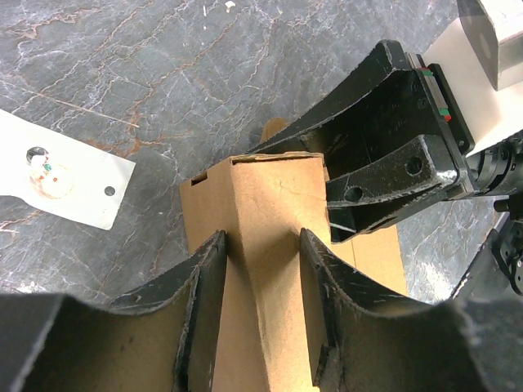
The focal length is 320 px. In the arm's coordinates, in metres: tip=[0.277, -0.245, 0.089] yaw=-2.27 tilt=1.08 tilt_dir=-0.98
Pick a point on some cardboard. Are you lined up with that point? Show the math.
Cardboard: pixel (258, 198)
Going straight down, the gripper lands at: (261, 238)
Offset right in the picture: about -0.006 m
Offset up in the picture: about 0.018 m
Picture right, in the arm's axes = (cos(yaw), sin(yaw)) = (cos(-2.27), sin(-2.27)) = (-0.644, -0.765)
Picture up, in the arm's axes = (-sin(yaw), cos(yaw)) = (0.765, -0.644)
Move = offset right * picture right + offset up * picture up = -0.006 * (-0.644, -0.765) + 0.018 * (0.765, -0.644) = (0.018, -0.007) m
Goal = tip + move = (0.277, -0.245) + (0.018, -0.007) = (0.295, -0.252) m
Length of the move = sqrt(0.018^2 + (-0.007)^2) = 0.019 m
Lined up (within 0.02 m)? 0.019 < 0.02, so yes
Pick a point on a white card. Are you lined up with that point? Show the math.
White card: pixel (71, 191)
Going straight down, the gripper lands at: (261, 238)
Offset right in the picture: about -0.083 m
Offset up in the picture: about 0.028 m
Picture right, in the arm's axes = (cos(yaw), sin(yaw)) = (cos(-2.27), sin(-2.27)) = (-0.644, -0.765)
Picture up, in the arm's axes = (-sin(yaw), cos(yaw)) = (0.765, -0.644)
Move = offset right * picture right + offset up * picture up = -0.083 * (-0.644, -0.765) + 0.028 * (0.765, -0.644) = (0.075, 0.045) m
Goal = tip + move = (0.277, -0.245) + (0.075, 0.045) = (0.352, -0.200) m
Length of the move = sqrt(0.075^2 + 0.045^2) = 0.087 m
Lined up (within 0.02 m)? 0.087 >= 0.02, so no
